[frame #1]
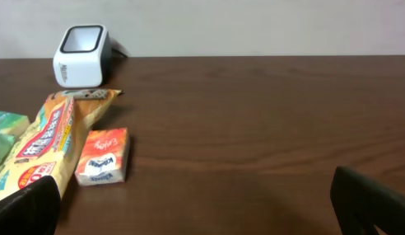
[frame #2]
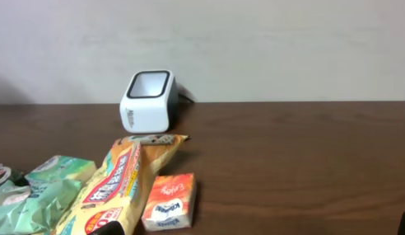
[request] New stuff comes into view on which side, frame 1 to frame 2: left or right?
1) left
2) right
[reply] 1
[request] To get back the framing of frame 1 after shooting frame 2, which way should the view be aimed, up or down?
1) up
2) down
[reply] 2
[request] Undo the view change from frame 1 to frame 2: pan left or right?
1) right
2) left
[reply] 1
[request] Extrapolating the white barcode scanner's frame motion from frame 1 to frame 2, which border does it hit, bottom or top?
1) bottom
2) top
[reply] 1
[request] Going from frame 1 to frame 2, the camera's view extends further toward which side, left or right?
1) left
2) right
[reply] 1
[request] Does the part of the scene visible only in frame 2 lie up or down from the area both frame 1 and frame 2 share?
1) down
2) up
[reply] 2
